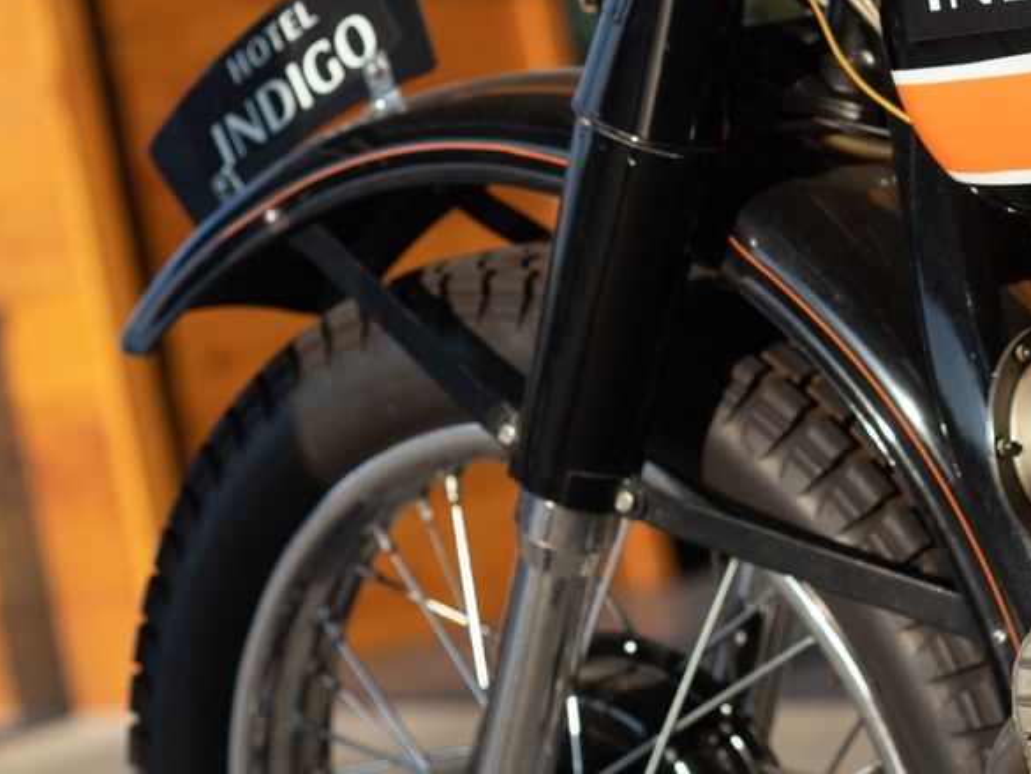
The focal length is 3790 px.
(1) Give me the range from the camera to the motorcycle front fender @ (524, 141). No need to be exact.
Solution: Maybe 286 cm.
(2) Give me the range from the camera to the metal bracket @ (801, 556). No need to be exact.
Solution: Maybe 268 cm.
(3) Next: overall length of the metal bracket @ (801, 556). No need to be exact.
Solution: Around 27 cm, longest side.
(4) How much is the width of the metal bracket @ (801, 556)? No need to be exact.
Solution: 3 cm or so.
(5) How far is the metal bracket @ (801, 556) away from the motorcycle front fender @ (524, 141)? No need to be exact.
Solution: Straight line: 39 cm.
